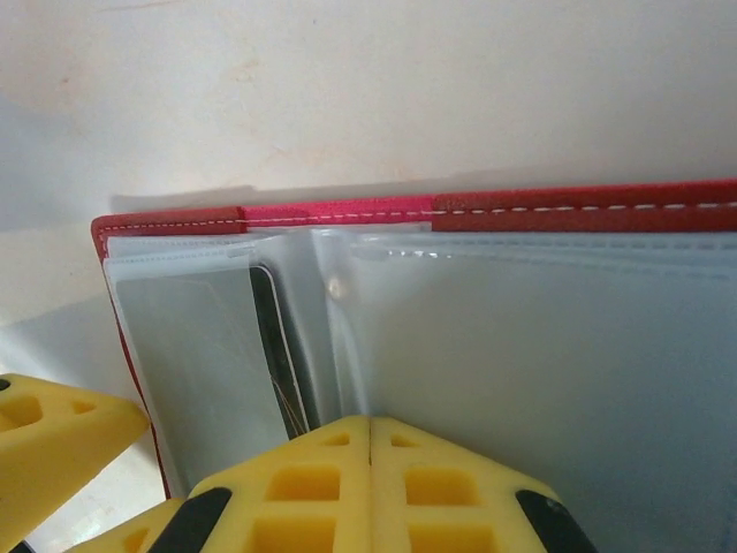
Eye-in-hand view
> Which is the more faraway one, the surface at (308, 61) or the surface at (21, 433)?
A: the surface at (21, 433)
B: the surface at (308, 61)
A
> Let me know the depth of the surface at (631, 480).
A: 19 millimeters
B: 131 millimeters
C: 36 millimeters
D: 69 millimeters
D
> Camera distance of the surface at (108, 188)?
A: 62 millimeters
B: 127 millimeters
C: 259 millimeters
B
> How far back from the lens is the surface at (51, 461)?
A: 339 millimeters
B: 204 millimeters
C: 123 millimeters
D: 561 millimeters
C
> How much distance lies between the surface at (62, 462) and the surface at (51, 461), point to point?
4 millimeters
